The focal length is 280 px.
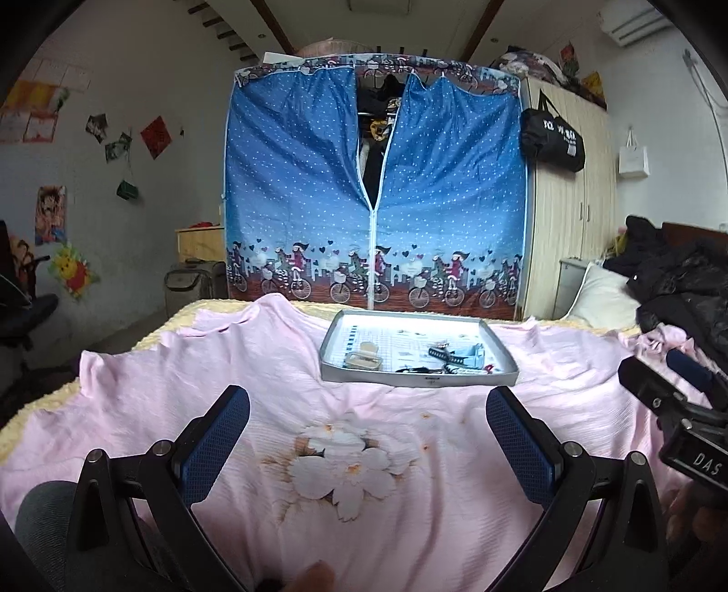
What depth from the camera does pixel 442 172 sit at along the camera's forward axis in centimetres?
114.1

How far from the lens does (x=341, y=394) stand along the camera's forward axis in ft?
1.34

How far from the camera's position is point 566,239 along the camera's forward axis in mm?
1208

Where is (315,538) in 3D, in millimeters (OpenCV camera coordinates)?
(-38, 177, 157)

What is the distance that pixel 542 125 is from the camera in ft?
2.99

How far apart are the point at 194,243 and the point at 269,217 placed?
2.101 feet

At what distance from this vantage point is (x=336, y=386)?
0.43 m

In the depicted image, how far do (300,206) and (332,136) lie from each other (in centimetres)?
35.9

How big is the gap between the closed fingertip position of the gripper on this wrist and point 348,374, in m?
0.31

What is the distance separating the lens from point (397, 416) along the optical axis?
35.4 centimetres

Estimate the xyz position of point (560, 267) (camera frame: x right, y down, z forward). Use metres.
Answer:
(1.069, -0.216, 1.256)

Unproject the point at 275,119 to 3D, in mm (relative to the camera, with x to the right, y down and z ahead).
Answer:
(-447, -922, 1096)

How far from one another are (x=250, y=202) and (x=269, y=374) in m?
1.10

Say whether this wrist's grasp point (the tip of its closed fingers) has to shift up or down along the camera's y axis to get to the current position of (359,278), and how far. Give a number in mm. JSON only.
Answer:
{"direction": "up", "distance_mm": 164}

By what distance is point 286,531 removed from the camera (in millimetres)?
156

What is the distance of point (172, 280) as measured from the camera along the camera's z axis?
1259 millimetres

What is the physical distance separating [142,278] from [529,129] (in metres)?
2.81

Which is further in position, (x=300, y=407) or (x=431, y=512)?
(x=300, y=407)

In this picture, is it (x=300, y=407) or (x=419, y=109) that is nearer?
(x=300, y=407)

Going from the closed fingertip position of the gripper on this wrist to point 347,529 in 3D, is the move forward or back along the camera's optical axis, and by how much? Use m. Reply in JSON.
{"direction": "forward", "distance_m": 0.039}

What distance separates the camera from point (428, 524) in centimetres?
17.7

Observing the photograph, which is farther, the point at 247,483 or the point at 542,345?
the point at 542,345

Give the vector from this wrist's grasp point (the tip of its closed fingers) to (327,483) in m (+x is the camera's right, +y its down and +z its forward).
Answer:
(-0.033, 0.117, 0.074)

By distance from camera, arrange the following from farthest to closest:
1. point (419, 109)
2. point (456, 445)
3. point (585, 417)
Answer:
1. point (419, 109)
2. point (585, 417)
3. point (456, 445)

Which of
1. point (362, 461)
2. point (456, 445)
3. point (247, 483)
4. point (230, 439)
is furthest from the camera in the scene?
point (456, 445)

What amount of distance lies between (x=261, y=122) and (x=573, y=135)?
5.156ft

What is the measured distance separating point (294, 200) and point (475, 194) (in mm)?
830
